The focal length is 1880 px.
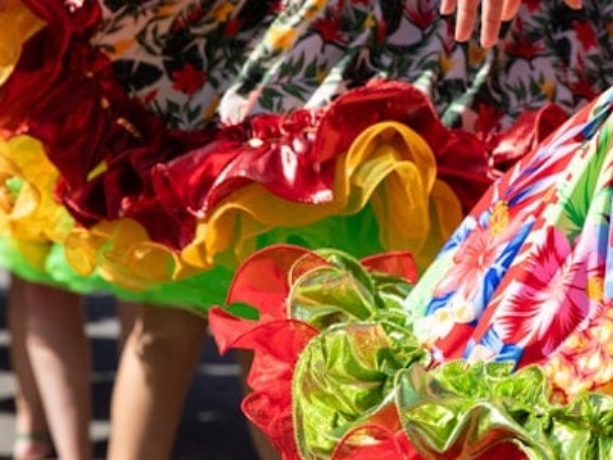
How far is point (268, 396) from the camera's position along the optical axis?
2.17 meters

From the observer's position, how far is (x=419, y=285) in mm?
2235

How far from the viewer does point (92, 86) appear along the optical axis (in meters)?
3.14

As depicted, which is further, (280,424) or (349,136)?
(349,136)

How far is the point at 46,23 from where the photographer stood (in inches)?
119

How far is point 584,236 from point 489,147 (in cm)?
98

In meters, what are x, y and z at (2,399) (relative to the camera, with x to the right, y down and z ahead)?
(-1.03, 0.57, 6.47)

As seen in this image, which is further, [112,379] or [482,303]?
[112,379]

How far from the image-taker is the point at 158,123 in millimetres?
3170

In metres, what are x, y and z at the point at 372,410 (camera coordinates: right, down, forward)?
(0.07, 0.19, 1.98)

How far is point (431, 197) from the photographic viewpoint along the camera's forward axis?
9.30 feet

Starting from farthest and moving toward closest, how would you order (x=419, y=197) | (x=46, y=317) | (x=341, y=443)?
1. (x=46, y=317)
2. (x=419, y=197)
3. (x=341, y=443)

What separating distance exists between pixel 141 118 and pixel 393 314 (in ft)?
3.46

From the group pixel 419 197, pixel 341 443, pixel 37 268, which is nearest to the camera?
pixel 341 443

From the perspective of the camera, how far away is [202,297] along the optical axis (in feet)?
10.4

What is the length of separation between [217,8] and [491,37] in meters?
1.29

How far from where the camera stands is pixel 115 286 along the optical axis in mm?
3344

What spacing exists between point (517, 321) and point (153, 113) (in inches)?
52.5

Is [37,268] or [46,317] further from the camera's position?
[46,317]

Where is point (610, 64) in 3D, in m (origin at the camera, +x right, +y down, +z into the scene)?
(0.51, -0.28, 3.11)

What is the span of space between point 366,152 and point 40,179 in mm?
682

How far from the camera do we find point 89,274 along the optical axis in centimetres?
320

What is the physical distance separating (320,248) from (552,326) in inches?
40.0
